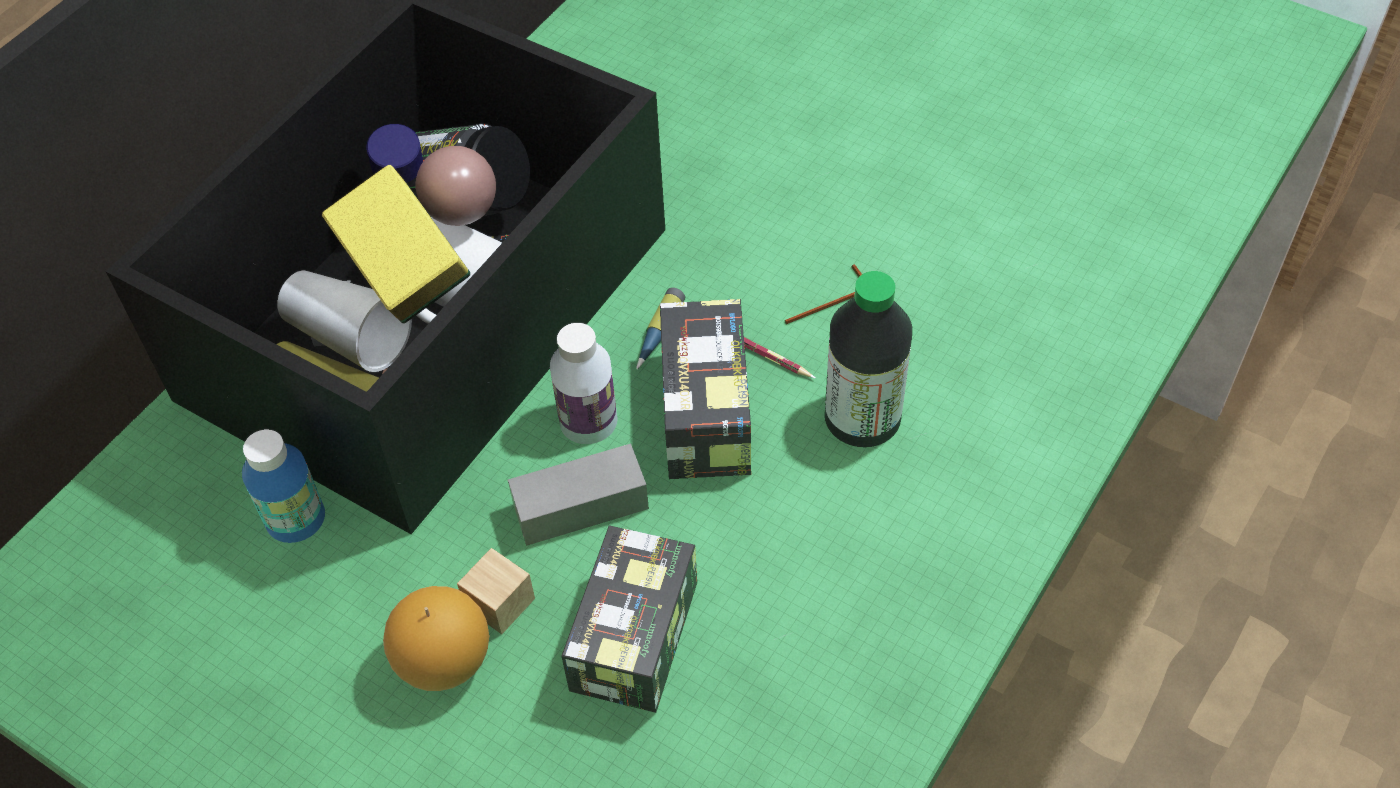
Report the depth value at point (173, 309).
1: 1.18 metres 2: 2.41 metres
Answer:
1
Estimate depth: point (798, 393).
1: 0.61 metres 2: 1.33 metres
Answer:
2
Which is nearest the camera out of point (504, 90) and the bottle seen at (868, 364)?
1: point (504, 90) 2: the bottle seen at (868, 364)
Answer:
2
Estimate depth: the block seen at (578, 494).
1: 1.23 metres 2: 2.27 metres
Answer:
1
